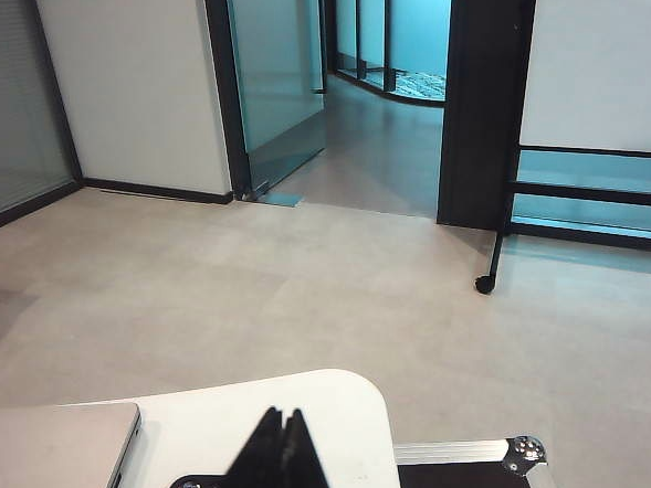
distance camera pixel (297, 272)
Measure in metres.
Answer:
The camera is separated from pixel (297, 272) by 1.99 meters.
Please report the distance between the lens and pixel (29, 61). Measure in metres.
Answer:
From where the picture was taken, pixel (29, 61) is about 2.58 meters away.
Does the camera see pixel (412, 237) at a greater distance than pixel (405, 415)? Answer yes or no.
Answer:
yes
What distance is pixel (462, 7) from the camera at? Measure in metres.
Answer:
The range from the camera to pixel (462, 7) is 1.88 meters.
Which is the far one, pixel (65, 374) or pixel (418, 220)?
Answer:
Of the two, pixel (65, 374) and pixel (418, 220), the farther is pixel (418, 220).
